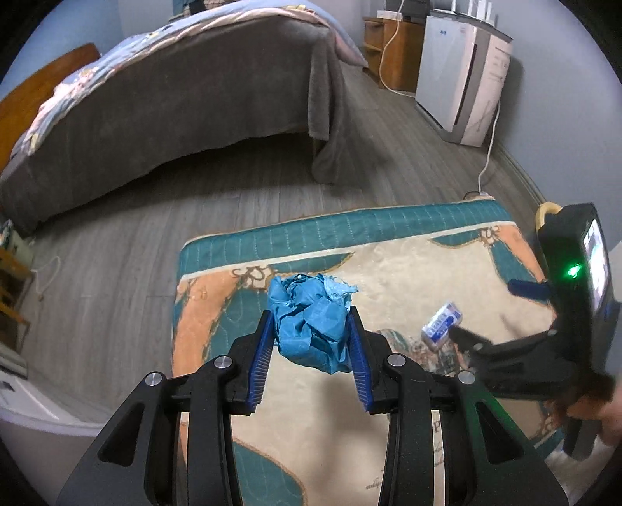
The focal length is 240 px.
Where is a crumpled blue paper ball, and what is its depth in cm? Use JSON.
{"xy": [311, 319], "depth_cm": 10.6}
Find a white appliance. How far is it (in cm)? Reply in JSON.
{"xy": [463, 78], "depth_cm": 58.3}
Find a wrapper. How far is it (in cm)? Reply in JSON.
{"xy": [443, 321], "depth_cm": 22.5}
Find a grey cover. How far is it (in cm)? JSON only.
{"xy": [175, 101], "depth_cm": 46.9}
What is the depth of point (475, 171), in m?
0.743
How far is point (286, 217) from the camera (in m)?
0.626
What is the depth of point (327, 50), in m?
0.401
